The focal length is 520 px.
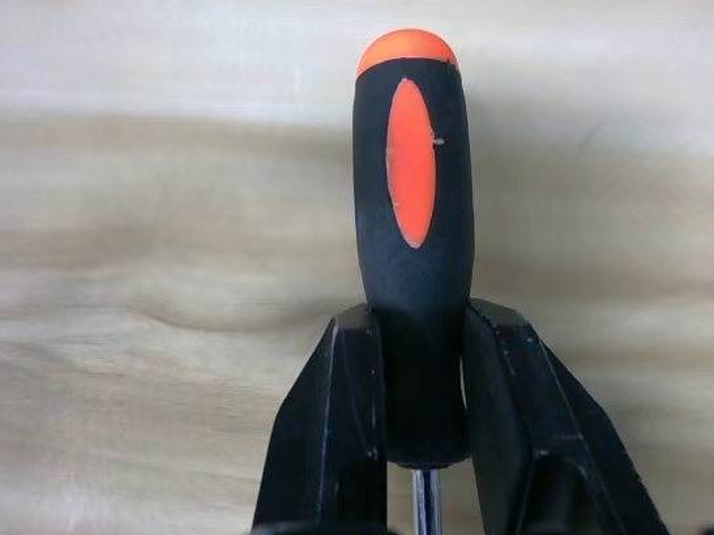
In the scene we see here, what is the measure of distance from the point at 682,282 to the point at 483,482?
8.6cm

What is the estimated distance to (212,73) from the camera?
146 millimetres

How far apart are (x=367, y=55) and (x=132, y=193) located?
75 mm

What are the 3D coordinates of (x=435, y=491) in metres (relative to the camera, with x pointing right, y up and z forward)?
(0.015, -0.042, 0.095)

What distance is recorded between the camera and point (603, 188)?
133 millimetres

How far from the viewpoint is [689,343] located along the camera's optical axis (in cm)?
12.5

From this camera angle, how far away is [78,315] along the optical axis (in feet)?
0.434

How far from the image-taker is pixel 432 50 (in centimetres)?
9.7

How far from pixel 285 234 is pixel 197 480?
0.212 ft

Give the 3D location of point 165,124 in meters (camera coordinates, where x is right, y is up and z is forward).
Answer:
(-0.053, 0.039, 0.143)

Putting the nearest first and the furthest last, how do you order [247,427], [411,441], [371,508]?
[371,508] → [411,441] → [247,427]

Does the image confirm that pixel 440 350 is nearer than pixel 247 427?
Yes

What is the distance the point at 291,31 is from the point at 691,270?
0.127m

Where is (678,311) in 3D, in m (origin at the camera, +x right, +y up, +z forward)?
(0.082, -0.011, 0.126)

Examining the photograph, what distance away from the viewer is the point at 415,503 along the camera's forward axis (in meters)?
0.097

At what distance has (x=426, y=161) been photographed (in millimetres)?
93

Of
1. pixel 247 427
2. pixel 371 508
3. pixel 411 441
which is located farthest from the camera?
pixel 247 427

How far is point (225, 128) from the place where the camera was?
14.2 cm

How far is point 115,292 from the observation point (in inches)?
5.25

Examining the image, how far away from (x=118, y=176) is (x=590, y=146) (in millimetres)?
127

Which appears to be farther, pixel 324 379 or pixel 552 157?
pixel 552 157

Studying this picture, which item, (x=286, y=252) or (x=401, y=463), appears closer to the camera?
(x=401, y=463)
